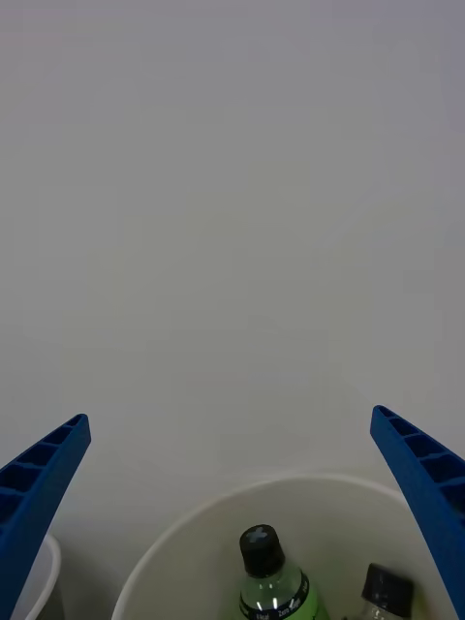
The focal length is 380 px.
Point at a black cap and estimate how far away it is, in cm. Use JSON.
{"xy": [262, 552], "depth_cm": 27.1}
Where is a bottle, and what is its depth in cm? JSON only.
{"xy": [270, 584], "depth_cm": 26.3}
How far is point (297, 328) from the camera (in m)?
0.295
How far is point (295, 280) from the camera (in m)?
0.291
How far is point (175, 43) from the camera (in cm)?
28.7
